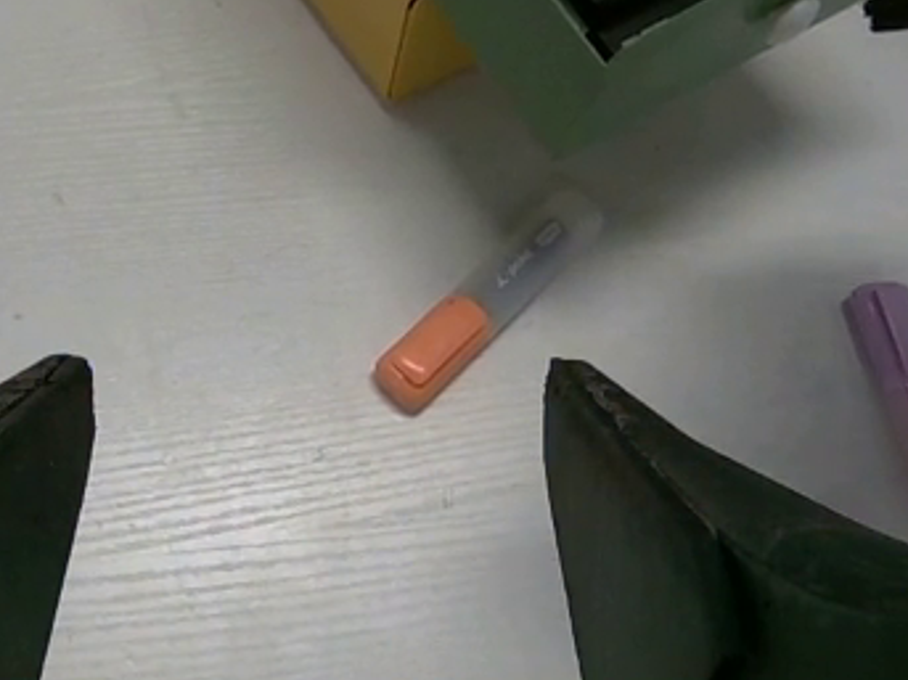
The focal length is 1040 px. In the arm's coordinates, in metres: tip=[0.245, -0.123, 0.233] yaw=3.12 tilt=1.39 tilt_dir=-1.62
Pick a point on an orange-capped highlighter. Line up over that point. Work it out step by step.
Orange-capped highlighter: at (414, 371)
Spot straight below the gripper: (239, 639)
Gap right in the picture ≈ 0.057 m
Gap up in the picture ≈ 0.092 m
Picture right, in the arm's axes = (cos(yaw), sin(yaw)) = (cos(3.12), sin(3.12)) = (-1.000, 0.022)
Picture up, in the arm's axes = (-sin(yaw), cos(yaw)) = (-0.022, -1.000)
Move = gap right * picture right + gap up * picture up = 0.057 * (-1.000, 0.022) + 0.092 * (-0.022, -1.000) = (-0.059, -0.091) m
New position = tip + move = (0.245, -0.123) + (-0.059, -0.091) = (0.186, -0.214) m
Distance to move = sqrt((-0.059)^2 + (-0.091)^2) = 0.108 m
Lined up before the move (within 0.02 m)? 0.108 >= 0.02, so no
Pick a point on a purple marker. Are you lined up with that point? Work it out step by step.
Purple marker: at (885, 321)
Spot straight below the gripper: (239, 639)
Gap right in the picture ≈ 0.248 m
Gap up in the picture ≈ 0.124 m
Picture right, in the arm's axes = (cos(yaw), sin(yaw)) = (cos(3.12), sin(3.12)) = (-1.000, 0.022)
Picture up, in the arm's axes = (-sin(yaw), cos(yaw)) = (-0.022, -1.000)
Move = gap right * picture right + gap up * picture up = 0.248 * (-1.000, 0.022) + 0.124 * (-0.022, -1.000) = (-0.251, -0.119) m
New position = tip + move = (0.245, -0.123) + (-0.251, -0.119) = (-0.006, -0.242) m
Distance to move = sqrt((-0.251)^2 + (-0.119)^2) = 0.278 m
Lined up (within 0.02 m)? 0.278 >= 0.02, so no
